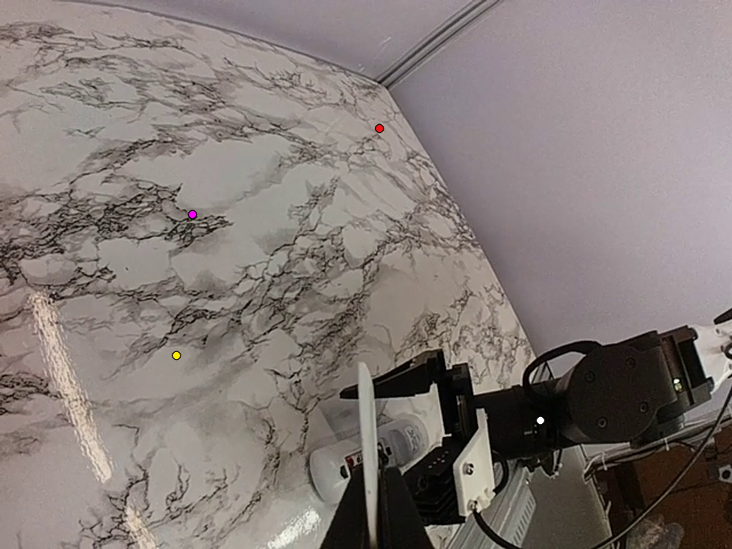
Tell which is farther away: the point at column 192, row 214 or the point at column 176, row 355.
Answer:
Looks like the point at column 192, row 214.
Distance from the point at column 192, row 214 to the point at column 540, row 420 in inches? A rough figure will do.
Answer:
Roughly 13 inches in a straight line.
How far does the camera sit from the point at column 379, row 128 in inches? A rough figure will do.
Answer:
The point at column 379, row 128 sits about 26 inches away.
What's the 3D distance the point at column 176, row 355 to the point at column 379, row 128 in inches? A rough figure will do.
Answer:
About 22 inches, straight-line.
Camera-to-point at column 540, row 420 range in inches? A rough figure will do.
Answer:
Estimated at 10 inches.
